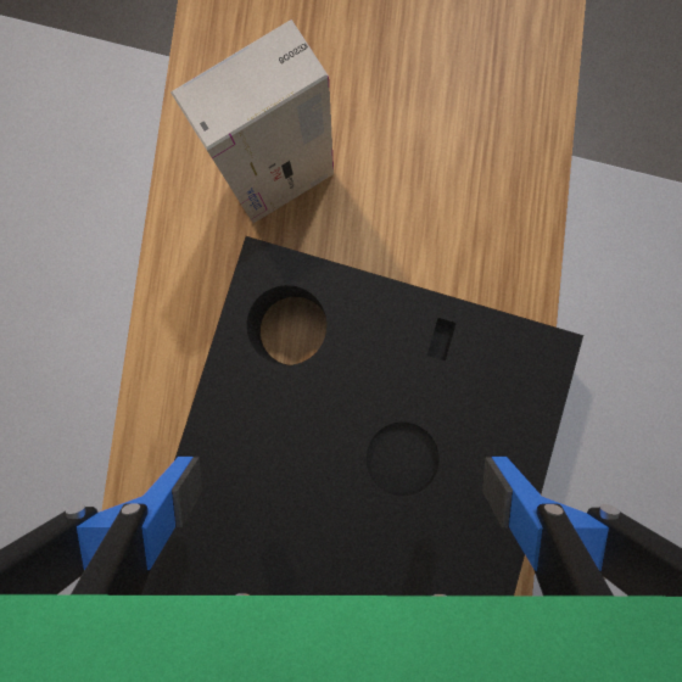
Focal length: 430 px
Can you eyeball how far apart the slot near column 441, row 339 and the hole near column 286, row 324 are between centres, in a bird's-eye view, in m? about 0.072 m
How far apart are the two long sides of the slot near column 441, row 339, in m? about 0.009 m
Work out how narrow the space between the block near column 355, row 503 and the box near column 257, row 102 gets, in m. about 0.017 m
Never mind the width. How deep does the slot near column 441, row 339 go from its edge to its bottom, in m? about 0.006 m
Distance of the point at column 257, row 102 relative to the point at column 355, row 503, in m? about 0.168 m
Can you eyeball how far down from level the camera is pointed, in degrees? about 86 degrees
